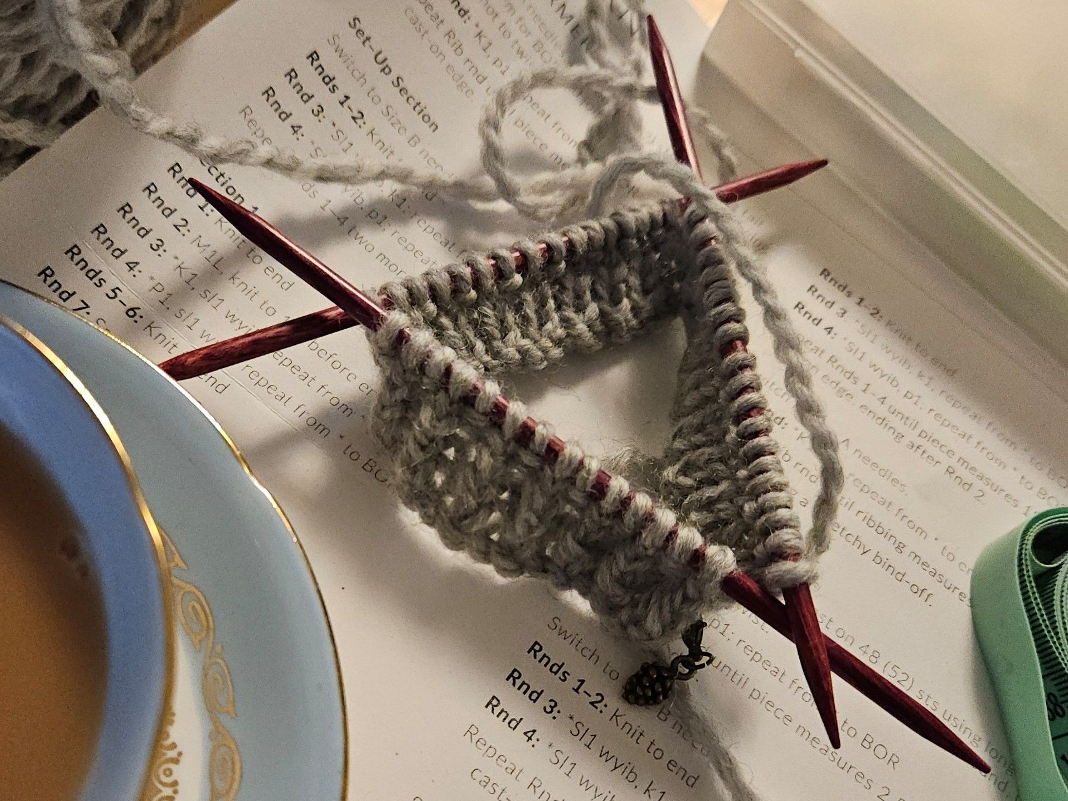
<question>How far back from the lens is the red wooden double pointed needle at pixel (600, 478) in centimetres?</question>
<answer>The distance from the camera to the red wooden double pointed needle at pixel (600, 478) comes out to 20.6cm.</answer>
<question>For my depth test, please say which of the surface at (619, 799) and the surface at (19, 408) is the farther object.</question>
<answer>Of the surface at (619, 799) and the surface at (19, 408), the one sitting further away is the surface at (619, 799).</answer>
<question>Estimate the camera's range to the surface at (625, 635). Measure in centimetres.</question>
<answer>The distance between the lens and the surface at (625, 635) is 21.6cm.</answer>
